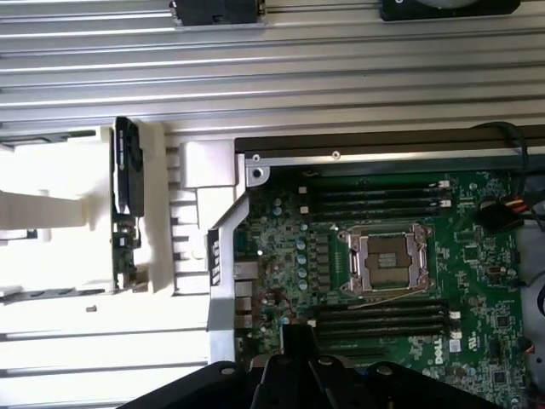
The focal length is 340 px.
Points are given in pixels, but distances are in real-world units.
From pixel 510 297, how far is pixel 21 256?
1.762 feet

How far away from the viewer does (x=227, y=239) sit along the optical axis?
0.737ft

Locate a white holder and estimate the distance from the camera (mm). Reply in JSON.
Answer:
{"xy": [158, 255], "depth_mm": 367}

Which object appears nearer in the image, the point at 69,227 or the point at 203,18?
the point at 69,227

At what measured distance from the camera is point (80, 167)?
0.371 m

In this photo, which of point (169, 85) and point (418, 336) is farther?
point (169, 85)

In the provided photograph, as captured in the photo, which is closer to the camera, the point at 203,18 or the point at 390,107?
the point at 203,18

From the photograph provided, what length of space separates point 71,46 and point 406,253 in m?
0.446

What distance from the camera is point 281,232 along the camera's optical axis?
1.186 ft

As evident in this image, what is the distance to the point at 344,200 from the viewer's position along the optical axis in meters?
0.360

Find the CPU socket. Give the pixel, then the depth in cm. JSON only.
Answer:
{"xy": [384, 260], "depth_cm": 35.9}

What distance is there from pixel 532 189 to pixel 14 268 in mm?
583

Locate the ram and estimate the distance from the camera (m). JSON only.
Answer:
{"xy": [375, 207], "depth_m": 0.360}

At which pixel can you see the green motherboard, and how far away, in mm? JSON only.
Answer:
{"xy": [485, 341], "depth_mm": 357}

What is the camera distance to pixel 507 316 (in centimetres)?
35.8

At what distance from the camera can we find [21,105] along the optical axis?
38.5cm

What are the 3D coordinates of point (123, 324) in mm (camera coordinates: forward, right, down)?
(373, -167, 130)

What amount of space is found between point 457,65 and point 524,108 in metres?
0.091

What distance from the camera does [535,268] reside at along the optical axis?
14.37 inches

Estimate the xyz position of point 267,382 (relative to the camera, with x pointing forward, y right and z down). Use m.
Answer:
(0.093, -0.001, 0.049)

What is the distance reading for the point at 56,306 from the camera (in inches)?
14.63
